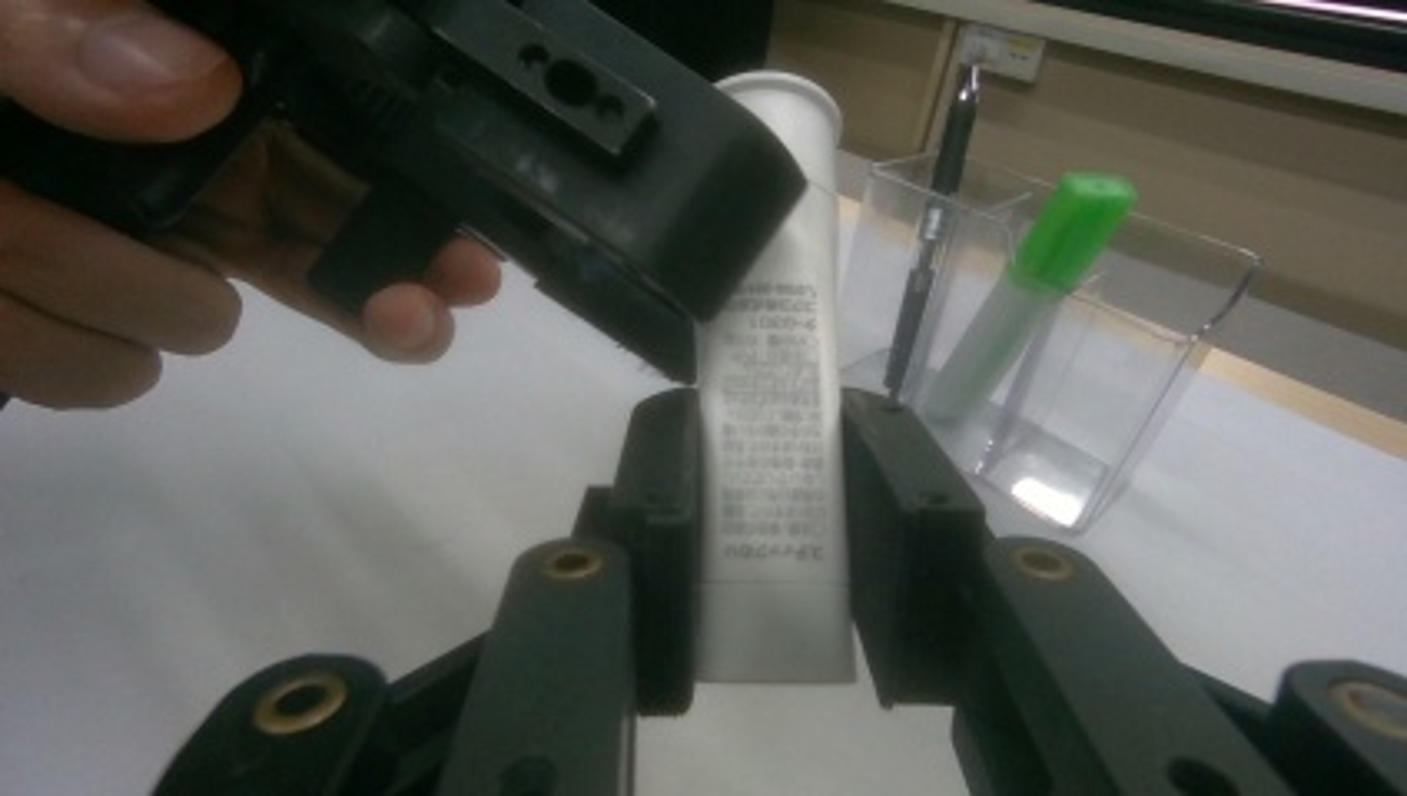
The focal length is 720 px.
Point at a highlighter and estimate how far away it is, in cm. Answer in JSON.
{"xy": [1086, 207], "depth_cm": 22.5}
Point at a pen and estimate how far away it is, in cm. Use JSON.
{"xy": [934, 233], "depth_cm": 26.7}
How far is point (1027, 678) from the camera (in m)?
0.056
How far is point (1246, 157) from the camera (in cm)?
134.1
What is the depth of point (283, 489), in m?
0.244
